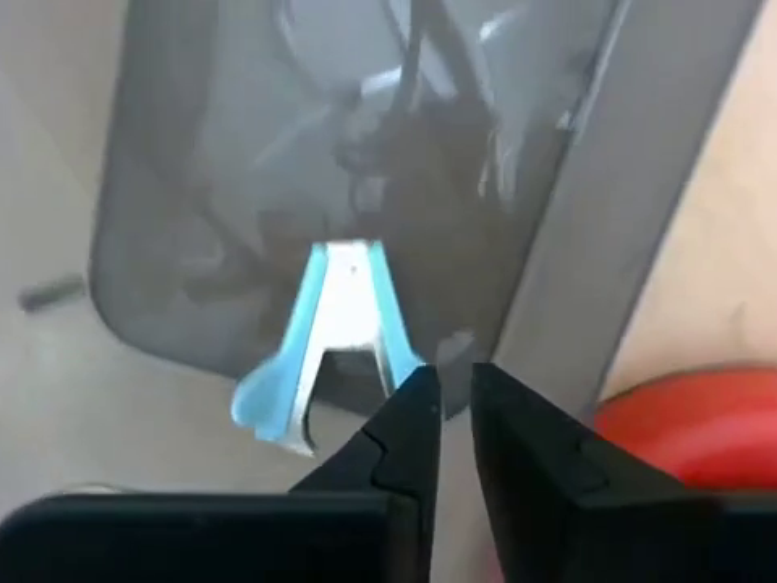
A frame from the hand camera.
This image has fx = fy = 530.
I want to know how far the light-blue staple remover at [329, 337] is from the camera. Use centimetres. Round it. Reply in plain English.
Relative to the camera, the light-blue staple remover at [329, 337] sits at a depth of 13 centimetres.
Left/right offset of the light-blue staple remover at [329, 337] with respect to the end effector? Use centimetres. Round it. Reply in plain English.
The left-right offset of the light-blue staple remover at [329, 337] with respect to the end effector is 3 centimetres to the left.
